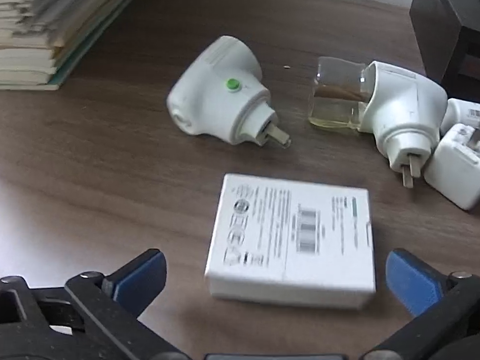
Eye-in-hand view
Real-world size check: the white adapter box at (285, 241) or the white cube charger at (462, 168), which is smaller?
white cube charger
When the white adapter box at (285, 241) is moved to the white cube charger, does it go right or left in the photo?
right
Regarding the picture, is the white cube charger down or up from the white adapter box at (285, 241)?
up
